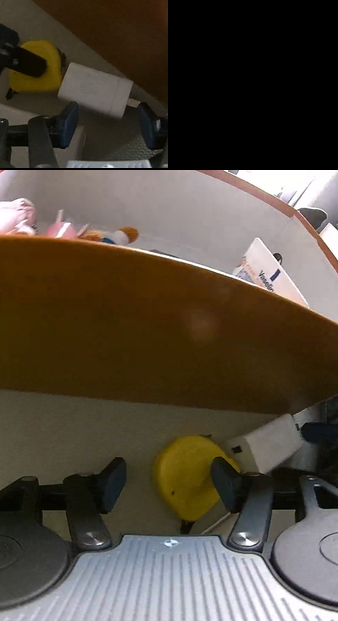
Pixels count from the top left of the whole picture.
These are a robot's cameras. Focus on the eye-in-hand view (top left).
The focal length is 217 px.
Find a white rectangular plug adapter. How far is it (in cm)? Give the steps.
Location: (95, 88)
Endpoints: (62, 80), (127, 100)
Apparent size = sqrt((127 - 62)^2 + (100 - 80)^2) = 68 px
Actual size: about 5.2 cm
Depth = focal length * actual size / apparent size = 217 * 5.2 / 68 = 16.6 cm
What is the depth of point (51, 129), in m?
0.087
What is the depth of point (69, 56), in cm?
19.7
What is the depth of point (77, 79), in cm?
16.6
